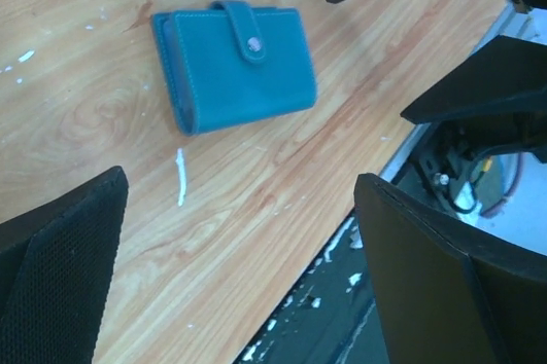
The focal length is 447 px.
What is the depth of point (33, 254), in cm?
8.6
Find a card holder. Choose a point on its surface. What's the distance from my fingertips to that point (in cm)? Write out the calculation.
Where the fingertips would meet: pixel (241, 181), depth ≈ 14.9 cm
Card holder: pixel (232, 69), depth ≈ 27.4 cm
Ahead = object depth - fingertip depth = 27.4 - 14.9 = 12.5 cm
Right of the fingertips ≈ -0.6 cm
Down from the fingertips ≈ -5.3 cm
Distance = √(ahead² + right² + down²) = √(12.5² + (-0.6)² + (-5.3)²) = 13.6 cm
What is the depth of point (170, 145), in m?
0.265
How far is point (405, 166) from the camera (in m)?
0.405
